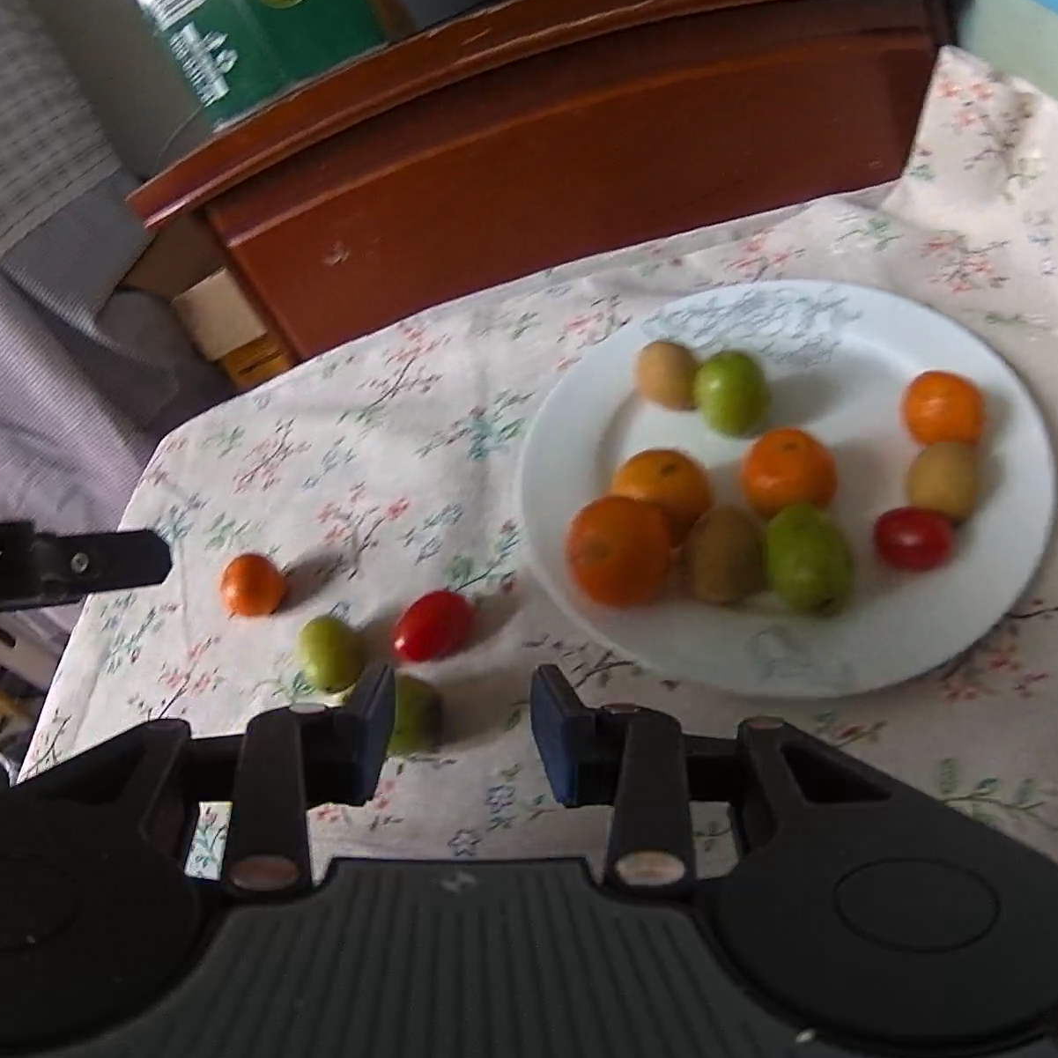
Looking at the green fruit and the cherry tomato, what sits nearer the lens is the green fruit.
The span of the cherry tomato from edge to edge is 1.2 inches.
